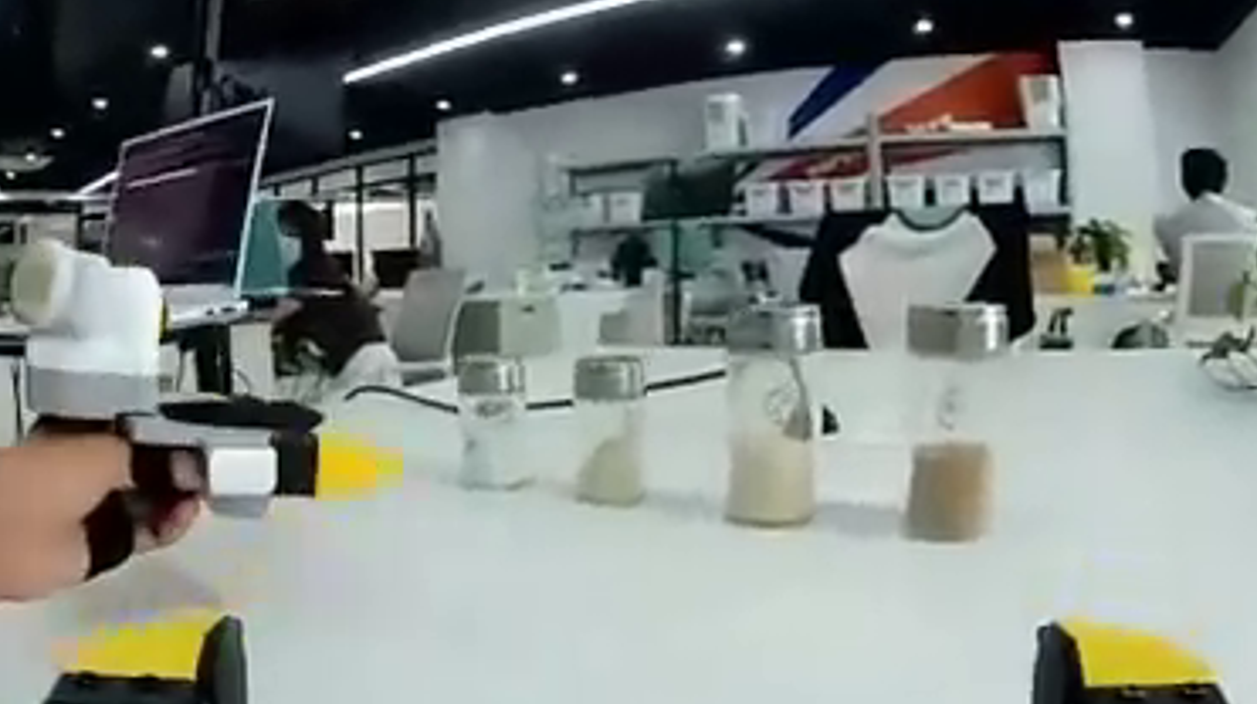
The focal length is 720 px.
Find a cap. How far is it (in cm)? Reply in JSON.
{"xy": [967, 330], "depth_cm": 33.4}
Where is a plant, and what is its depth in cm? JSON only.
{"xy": [1102, 242], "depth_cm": 265.8}
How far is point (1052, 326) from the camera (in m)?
2.525
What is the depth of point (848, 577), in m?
0.313
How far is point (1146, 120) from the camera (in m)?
4.021
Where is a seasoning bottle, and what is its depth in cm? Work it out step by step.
Position in the image: (770, 336)
Endpoints: (731, 415), (816, 416)
Size in pixels = √((816 - 731)² + (416 - 415)²) = 85 px
Real size ≈ 4.7 cm
Distance from the camera = focal length × real size / size in pixels = 720 × 4.7 / 85 = 39.8 cm
